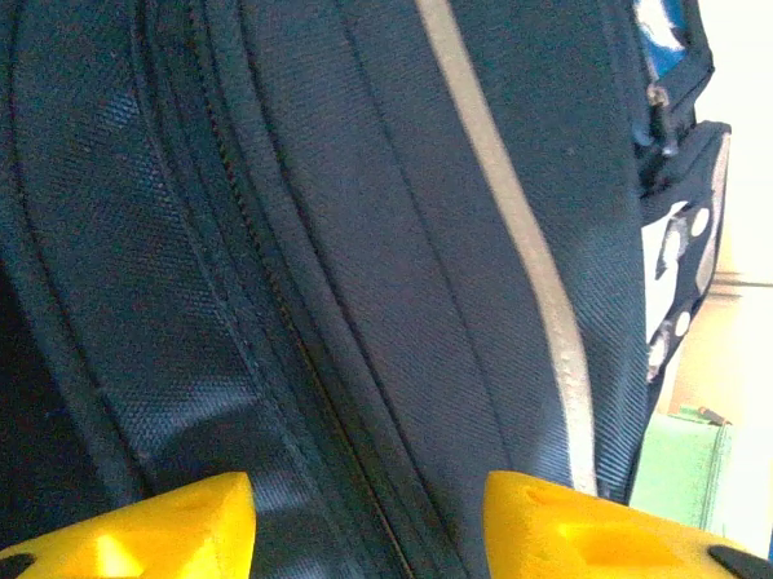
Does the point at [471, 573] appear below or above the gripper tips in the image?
Below.

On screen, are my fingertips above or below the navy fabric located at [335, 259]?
Below.

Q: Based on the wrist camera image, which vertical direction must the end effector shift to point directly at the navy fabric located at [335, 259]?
Up.

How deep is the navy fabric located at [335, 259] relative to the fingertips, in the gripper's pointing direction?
Approximately 0.6 inches.

